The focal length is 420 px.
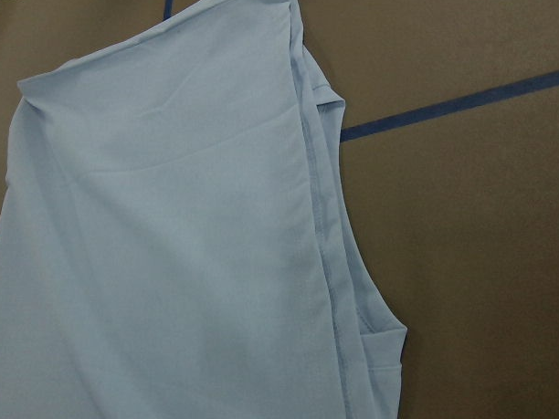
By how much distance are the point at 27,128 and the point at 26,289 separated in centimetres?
19.9

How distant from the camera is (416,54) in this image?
28.9 cm

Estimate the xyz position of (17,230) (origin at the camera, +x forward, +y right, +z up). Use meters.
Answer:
(0.402, -0.249, -0.020)

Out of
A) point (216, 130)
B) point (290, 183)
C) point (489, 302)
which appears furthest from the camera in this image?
point (216, 130)

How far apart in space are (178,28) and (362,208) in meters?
0.28

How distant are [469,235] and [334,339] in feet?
0.31

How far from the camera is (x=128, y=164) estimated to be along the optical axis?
370 mm

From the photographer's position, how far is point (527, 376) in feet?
0.64

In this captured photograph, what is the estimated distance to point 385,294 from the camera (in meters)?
0.24

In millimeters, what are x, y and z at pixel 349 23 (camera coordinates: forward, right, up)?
(327, 54, 145)

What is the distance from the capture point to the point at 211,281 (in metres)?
0.29

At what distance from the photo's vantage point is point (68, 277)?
0.35 m

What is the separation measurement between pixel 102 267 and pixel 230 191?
12.3 cm

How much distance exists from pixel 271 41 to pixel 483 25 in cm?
16.0

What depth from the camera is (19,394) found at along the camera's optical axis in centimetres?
32.1

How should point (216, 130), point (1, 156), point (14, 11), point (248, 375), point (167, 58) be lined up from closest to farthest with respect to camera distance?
point (248, 375) → point (216, 130) → point (167, 58) → point (1, 156) → point (14, 11)

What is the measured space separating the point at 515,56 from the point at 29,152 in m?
0.45

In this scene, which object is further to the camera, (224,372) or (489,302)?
(224,372)

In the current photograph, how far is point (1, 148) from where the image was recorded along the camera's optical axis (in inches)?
18.86

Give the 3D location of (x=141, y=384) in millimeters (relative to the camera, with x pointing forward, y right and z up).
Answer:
(281, -92, -116)

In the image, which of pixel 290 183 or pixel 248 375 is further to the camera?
pixel 290 183

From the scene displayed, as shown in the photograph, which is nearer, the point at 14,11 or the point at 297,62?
the point at 297,62

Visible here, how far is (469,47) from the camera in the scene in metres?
0.27
